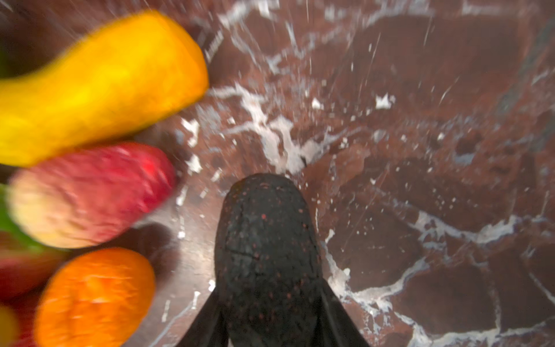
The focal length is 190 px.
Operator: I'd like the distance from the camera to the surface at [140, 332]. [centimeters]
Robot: 13.8
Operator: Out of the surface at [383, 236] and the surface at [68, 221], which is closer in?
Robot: surface at [68, 221]
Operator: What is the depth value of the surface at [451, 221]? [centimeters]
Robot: 15.2
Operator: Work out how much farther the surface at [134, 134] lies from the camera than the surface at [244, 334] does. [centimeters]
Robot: 5.9
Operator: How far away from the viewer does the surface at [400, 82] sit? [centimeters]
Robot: 14.4
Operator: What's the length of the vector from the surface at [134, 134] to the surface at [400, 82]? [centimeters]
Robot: 19.1
